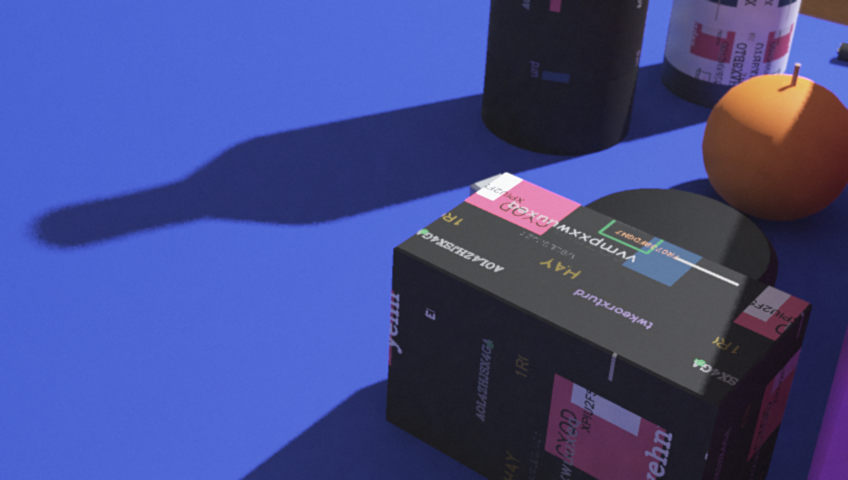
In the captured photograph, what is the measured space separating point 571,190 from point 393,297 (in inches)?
7.60

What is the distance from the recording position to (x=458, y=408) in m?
0.45

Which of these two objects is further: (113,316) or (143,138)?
(143,138)

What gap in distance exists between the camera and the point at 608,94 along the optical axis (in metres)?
0.63

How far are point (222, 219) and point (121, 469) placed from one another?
0.517ft

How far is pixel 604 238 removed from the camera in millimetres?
441

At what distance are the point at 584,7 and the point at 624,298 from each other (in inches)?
8.68

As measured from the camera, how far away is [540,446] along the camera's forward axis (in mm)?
427

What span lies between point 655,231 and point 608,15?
0.13m

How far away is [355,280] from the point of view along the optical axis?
545 mm

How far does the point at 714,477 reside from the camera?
1.312 ft

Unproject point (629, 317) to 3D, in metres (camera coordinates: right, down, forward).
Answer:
(0.064, 0.024, 0.405)

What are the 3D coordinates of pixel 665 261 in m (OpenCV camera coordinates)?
(0.079, 0.007, 0.431)

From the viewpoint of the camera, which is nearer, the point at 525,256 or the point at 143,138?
the point at 525,256

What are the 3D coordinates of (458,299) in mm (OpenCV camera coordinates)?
(11, 19, 422)

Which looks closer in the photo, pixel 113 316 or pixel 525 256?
pixel 525 256

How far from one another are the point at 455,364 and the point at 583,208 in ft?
0.23

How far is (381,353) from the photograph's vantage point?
0.51 m

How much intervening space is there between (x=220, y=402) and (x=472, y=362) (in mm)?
104

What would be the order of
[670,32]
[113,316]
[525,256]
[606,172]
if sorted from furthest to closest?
[670,32], [606,172], [113,316], [525,256]

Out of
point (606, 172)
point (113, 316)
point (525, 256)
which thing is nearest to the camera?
point (525, 256)

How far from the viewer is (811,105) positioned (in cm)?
56.4

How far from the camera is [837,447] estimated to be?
0.28 metres
